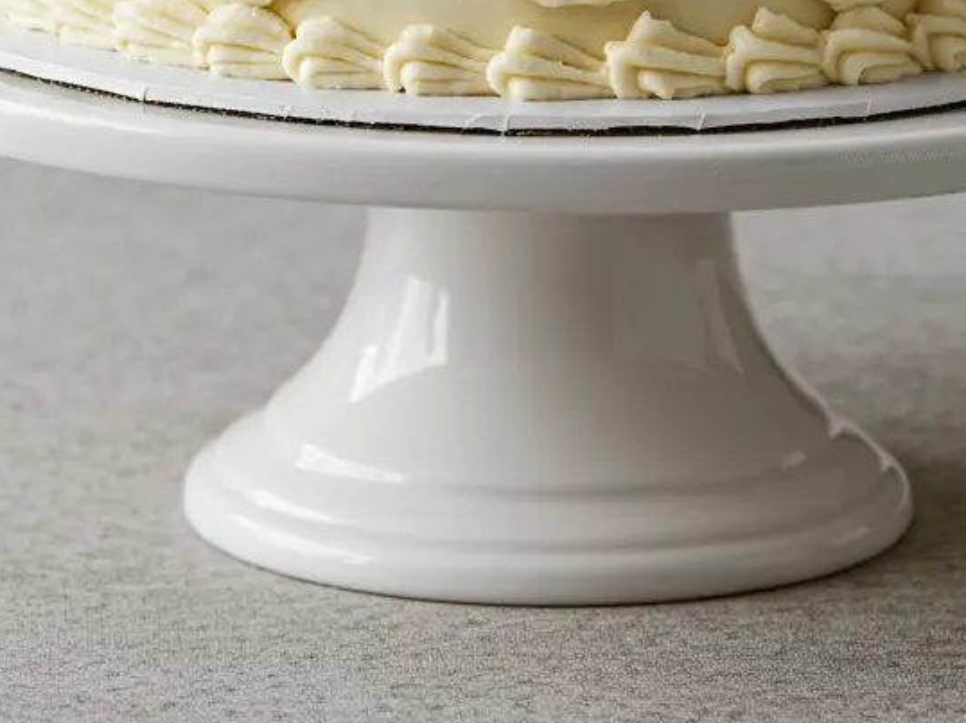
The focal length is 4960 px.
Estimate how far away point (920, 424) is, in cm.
90.2
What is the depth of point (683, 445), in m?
0.841
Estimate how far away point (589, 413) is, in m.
0.843
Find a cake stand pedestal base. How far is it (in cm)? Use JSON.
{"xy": [546, 426], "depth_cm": 84.4}
